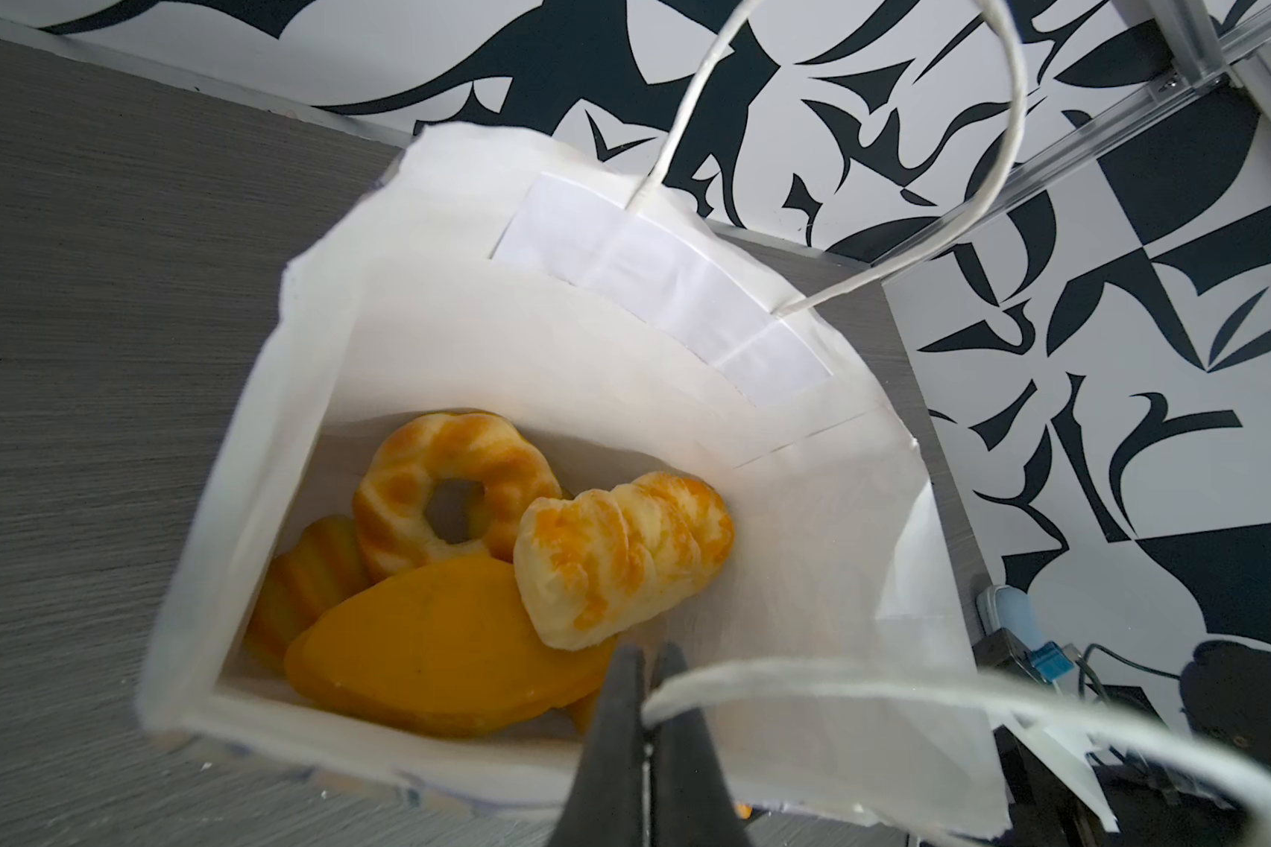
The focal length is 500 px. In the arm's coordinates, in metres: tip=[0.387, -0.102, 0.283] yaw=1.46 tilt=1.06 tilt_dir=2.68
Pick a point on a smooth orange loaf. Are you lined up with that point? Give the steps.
Smooth orange loaf: pixel (434, 653)
Spot straight below the gripper: (452, 681)
Error right in the image ≈ -0.007 m
Error up in the image ≈ 0.009 m
Image right, in the arm's axes = (cos(yaw), sin(yaw)) = (cos(1.46), sin(1.46)) = (0.111, 0.994)
Image up, in the arm's axes = (-sin(yaw), cos(yaw)) = (-0.994, 0.111)
Move = error right × image right + error up × image up = -0.007 × (0.111, 0.994) + 0.009 × (-0.994, 0.111) = (-0.010, -0.006) m
New position = tip + move = (0.387, -0.102) + (-0.010, -0.006) = (0.377, -0.108) m
Length of the move = √((-0.010)² + (-0.006)²) = 0.012 m
Lined up (within 0.02 m)? 0.012 < 0.02, so yes
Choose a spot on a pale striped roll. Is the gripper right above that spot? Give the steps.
Pale striped roll: pixel (619, 559)
Spot straight below the gripper: (452, 681)
Error right in the image ≈ 0.054 m
Error up in the image ≈ 0.042 m
Image right, in the arm's axes = (cos(yaw), sin(yaw)) = (cos(1.46), sin(1.46)) = (0.111, 0.994)
Image up, in the arm's axes = (-sin(yaw), cos(yaw)) = (-0.994, 0.111)
Move = error right × image right + error up × image up = 0.054 × (0.111, 0.994) + 0.042 × (-0.994, 0.111) = (-0.036, 0.058) m
New position = tip + move = (0.387, -0.102) + (-0.036, 0.058) = (0.351, -0.044) m
Length of the move = √((-0.036)² + 0.058²) = 0.068 m
Lined up (within 0.02 m)? 0.068 ≥ 0.02, so no
